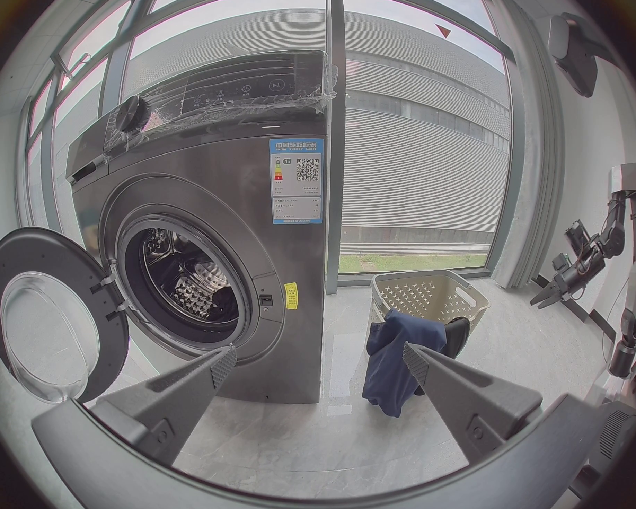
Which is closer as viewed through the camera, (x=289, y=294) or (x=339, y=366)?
(x=289, y=294)

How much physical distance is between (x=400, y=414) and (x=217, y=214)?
29.48 inches

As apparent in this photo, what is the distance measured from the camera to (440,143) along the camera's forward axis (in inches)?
33.84

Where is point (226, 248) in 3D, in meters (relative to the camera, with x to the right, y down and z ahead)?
(-0.141, -0.010, 0.259)

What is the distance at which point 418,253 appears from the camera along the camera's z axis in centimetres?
118.2

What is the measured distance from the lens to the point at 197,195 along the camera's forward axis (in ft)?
0.718

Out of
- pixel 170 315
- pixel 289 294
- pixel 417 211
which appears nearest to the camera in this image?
pixel 289 294

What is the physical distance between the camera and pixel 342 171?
0.789 metres

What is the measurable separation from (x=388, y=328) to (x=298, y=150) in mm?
430

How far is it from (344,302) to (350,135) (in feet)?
3.016

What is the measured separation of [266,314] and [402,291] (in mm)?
527

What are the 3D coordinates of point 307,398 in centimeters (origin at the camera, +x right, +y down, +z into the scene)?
(-3.3, 44.8, 46.1)

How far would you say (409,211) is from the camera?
1.037 metres

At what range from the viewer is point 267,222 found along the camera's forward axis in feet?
0.772

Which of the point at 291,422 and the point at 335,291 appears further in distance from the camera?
the point at 335,291

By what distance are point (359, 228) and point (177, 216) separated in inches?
37.97

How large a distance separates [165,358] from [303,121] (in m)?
0.675

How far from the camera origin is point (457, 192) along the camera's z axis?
0.997 metres

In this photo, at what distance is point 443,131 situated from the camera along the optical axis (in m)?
0.825

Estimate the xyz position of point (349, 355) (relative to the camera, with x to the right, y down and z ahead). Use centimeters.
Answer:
(13.0, 41.8, 67.6)

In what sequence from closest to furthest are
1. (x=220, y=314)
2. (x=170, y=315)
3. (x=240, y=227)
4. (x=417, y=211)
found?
1. (x=240, y=227)
2. (x=170, y=315)
3. (x=220, y=314)
4. (x=417, y=211)

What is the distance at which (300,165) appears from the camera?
0.206 m
